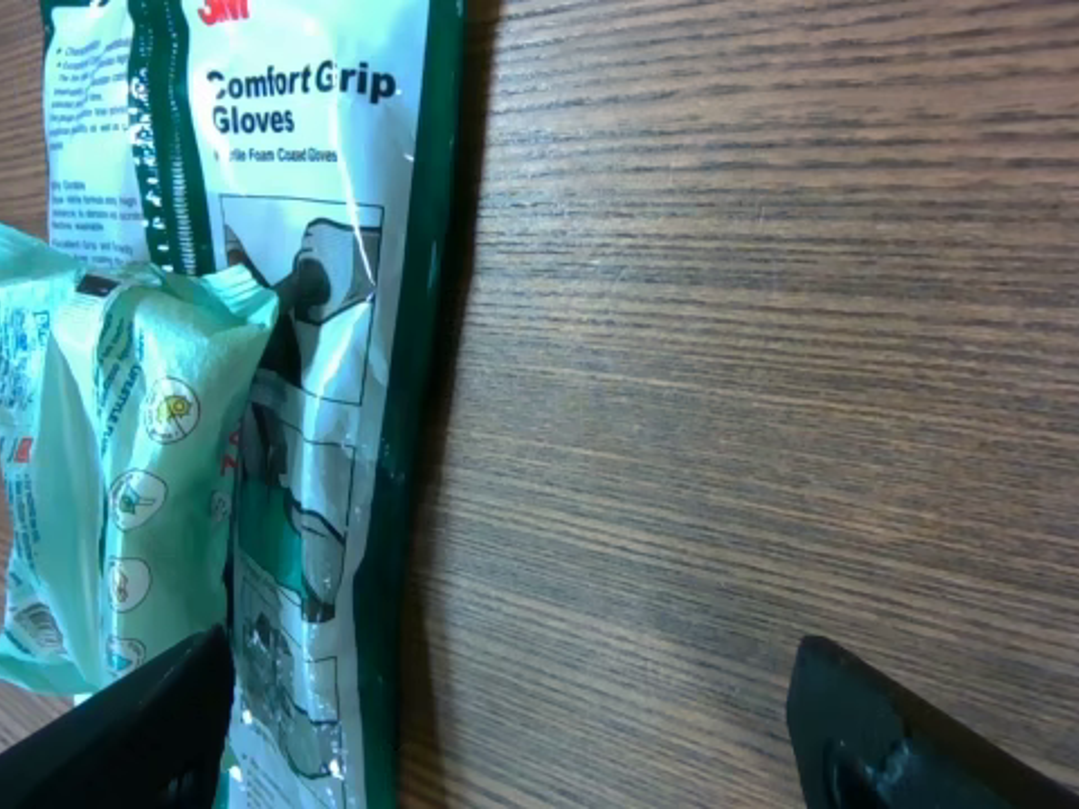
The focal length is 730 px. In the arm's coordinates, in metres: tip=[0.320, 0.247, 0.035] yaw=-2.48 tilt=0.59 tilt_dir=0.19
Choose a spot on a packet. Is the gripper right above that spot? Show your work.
Packet: pixel (120, 349)
Where the gripper would land: (640, 555)
Gap right in the picture ~ -0.092 m
Gap up in the picture ~ 0.036 m
Picture right, in the arm's axes = (cos(yaw), sin(yaw)) = (cos(-2.48), sin(-2.48)) = (-0.789, -0.614)
Picture up, in the arm's axes = (-sin(yaw), cos(yaw)) = (0.614, -0.789)
Move = gap right * picture right + gap up * picture up = -0.092 * (-0.789, -0.614) + 0.036 * (0.614, -0.789) = (0.095, 0.028) m
New position = tip + move = (0.320, 0.247) + (0.095, 0.028) = (0.415, 0.275) m
Distance to move = sqrt(0.095**2 + 0.028**2) = 0.099 m
Lined up (within 0.02 m)? 0.099 >= 0.02, so no
